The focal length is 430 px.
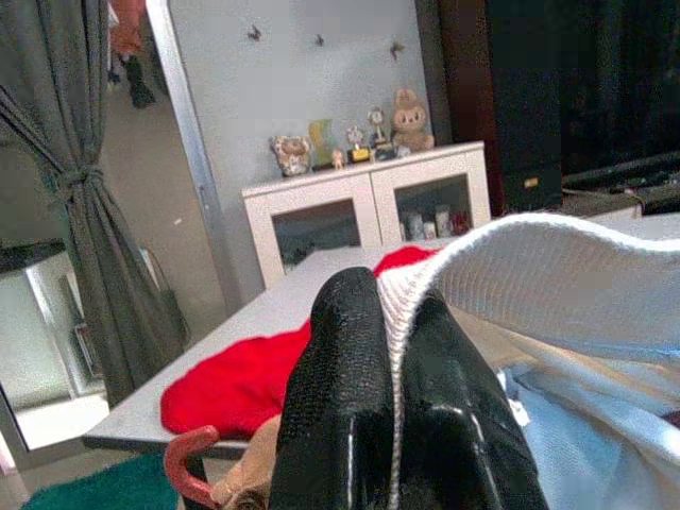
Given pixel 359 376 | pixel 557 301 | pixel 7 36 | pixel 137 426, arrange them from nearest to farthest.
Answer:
pixel 359 376 < pixel 557 301 < pixel 137 426 < pixel 7 36

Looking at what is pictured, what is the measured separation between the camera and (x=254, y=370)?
0.517 meters

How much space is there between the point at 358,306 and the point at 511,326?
0.045 metres

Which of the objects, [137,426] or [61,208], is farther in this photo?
[61,208]

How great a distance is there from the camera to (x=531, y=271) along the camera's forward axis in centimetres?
7.6

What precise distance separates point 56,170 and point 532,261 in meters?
1.460

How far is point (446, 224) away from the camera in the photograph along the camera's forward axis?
1.377m

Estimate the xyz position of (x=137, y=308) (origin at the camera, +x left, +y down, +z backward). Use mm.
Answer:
(636, 163, -1304)

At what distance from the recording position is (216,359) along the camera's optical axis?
54.2 cm

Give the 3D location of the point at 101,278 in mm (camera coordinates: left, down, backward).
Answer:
(736, 71, -1283)

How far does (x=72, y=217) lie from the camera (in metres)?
1.239

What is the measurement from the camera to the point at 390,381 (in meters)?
0.061

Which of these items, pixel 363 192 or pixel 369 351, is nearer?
pixel 369 351

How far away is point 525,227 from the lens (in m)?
0.067

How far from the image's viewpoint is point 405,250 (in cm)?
88.7

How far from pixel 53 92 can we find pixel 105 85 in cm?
13.5

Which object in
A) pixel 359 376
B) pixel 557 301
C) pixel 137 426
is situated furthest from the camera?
pixel 137 426

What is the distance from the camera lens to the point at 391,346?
67mm

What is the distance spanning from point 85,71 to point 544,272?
1468 millimetres

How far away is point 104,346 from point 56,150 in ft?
1.958

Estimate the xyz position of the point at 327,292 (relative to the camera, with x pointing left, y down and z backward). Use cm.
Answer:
(0.3, 0.7, -7.7)

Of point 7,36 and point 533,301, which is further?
point 7,36

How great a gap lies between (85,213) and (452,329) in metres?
1.426
